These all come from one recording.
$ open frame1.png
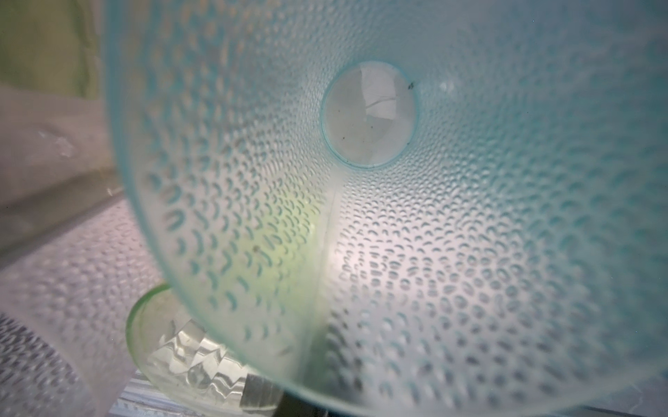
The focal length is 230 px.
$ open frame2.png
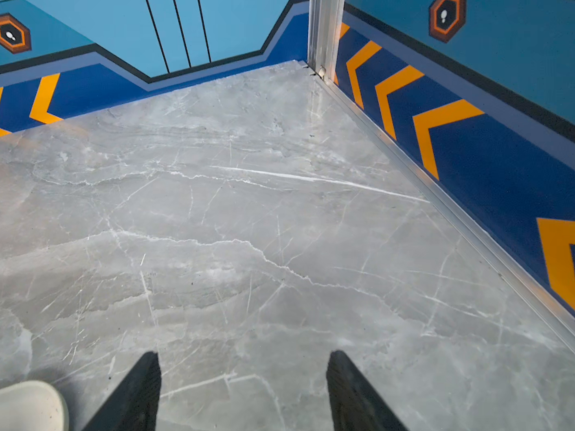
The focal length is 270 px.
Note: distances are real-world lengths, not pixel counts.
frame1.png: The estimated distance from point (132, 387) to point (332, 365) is 13 inches.
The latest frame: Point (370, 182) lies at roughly 12 inches from the camera.
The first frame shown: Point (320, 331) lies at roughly 2 inches from the camera.
